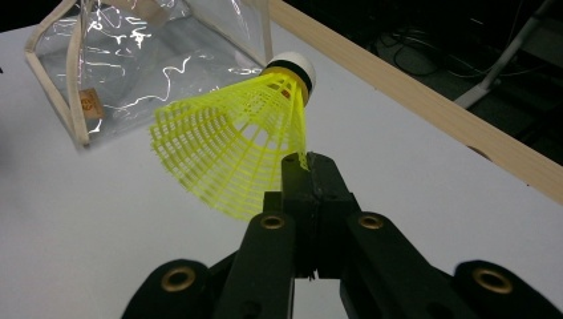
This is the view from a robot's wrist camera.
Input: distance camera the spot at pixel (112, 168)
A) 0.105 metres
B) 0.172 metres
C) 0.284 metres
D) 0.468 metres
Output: C
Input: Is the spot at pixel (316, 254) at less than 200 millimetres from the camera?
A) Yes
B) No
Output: A
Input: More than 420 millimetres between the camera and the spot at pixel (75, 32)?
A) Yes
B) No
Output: B
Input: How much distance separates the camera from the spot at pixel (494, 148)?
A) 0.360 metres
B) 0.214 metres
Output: A
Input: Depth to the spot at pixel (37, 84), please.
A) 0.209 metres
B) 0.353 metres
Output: B
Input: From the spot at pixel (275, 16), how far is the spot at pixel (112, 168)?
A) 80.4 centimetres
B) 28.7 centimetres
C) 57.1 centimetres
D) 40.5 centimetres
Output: D
